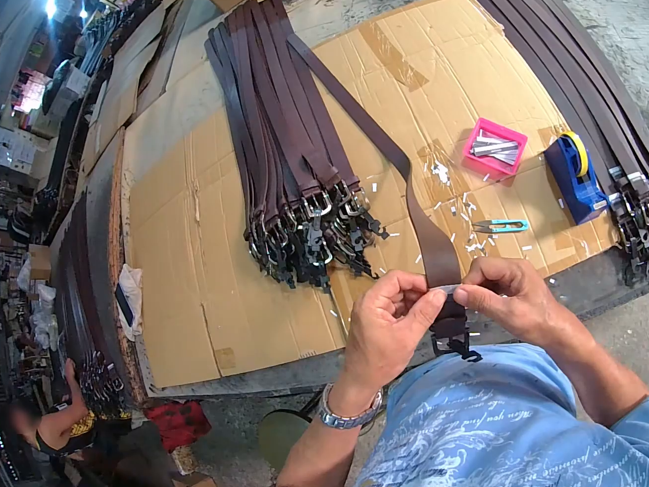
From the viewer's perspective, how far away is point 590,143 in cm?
40.9

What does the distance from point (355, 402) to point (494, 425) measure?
0.146 m

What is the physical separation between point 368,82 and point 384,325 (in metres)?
0.596

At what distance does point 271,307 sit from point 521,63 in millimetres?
793

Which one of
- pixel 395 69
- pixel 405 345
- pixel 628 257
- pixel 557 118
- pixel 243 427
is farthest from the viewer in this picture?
pixel 243 427

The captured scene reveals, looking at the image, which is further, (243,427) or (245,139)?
(243,427)

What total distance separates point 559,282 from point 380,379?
1.360 ft

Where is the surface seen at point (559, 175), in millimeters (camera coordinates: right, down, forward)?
(421, -131, 426)

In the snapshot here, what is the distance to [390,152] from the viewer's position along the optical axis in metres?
0.592

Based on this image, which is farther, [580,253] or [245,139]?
[245,139]

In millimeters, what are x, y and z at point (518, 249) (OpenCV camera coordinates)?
(339, 9, 460)

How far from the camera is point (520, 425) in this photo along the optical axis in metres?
0.216

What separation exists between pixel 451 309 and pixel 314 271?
1.247 feet

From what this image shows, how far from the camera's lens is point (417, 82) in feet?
1.922

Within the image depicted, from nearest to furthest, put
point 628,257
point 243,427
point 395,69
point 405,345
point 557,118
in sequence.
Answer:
point 405,345
point 628,257
point 557,118
point 395,69
point 243,427

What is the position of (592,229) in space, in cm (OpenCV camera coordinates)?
(48.0, -2.9, 39.5)

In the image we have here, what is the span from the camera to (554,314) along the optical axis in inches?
8.15

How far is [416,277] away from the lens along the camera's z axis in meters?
0.275

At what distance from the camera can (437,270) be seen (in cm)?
27.2

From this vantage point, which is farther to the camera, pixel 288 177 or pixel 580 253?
pixel 288 177

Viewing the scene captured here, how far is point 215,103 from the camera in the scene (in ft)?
2.917

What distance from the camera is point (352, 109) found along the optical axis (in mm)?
652

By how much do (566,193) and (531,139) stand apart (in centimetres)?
13.1
